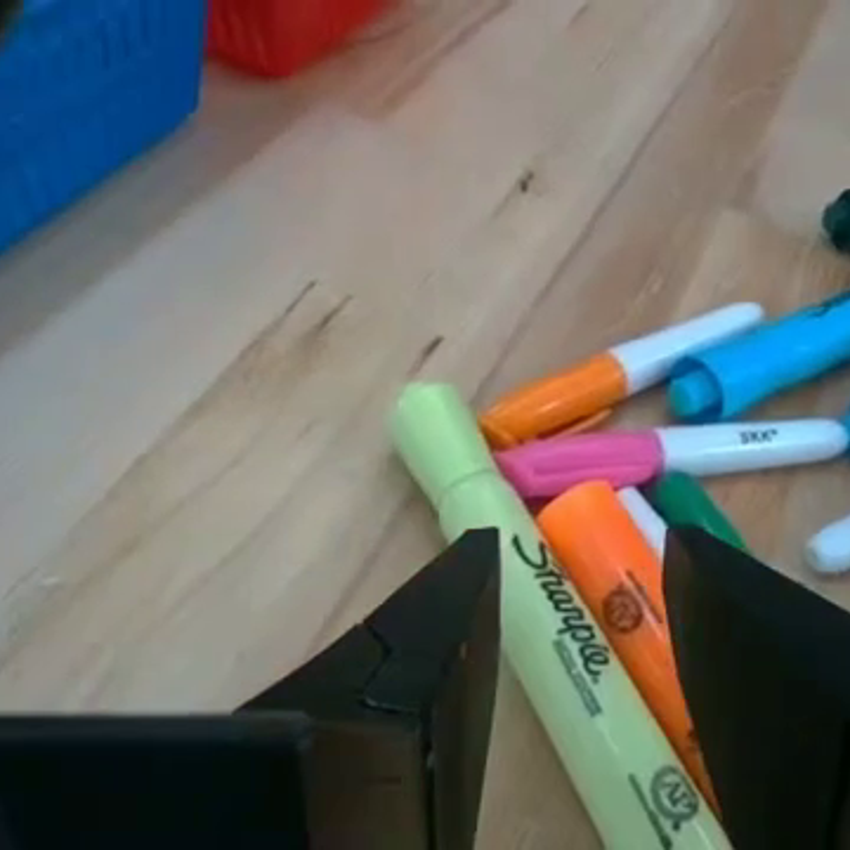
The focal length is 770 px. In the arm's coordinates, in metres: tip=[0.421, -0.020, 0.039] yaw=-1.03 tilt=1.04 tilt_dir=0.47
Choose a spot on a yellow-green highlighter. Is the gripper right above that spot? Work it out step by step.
Yellow-green highlighter: pixel (551, 626)
Spot straight below the gripper: (559, 649)
Error right in the image ≈ -0.001 m
Error up in the image ≈ 0.004 m
Image right, in the arm's axes = (cos(yaw), sin(yaw)) = (cos(-1.03), sin(-1.03)) = (0.515, -0.857)
Image up, in the arm's axes = (-sin(yaw), cos(yaw)) = (0.857, 0.515)
Move = error right × image right + error up × image up = -0.001 × (0.515, -0.857) + 0.004 × (0.857, 0.515) = (0.003, 0.003) m
New position = tip + move = (0.421, -0.020) + (0.003, 0.003) = (0.424, -0.017) m
Length of the move = √(0.003² + 0.003²) = 0.004 m
Lined up (within 0.02 m)? 0.004 < 0.02, so yes
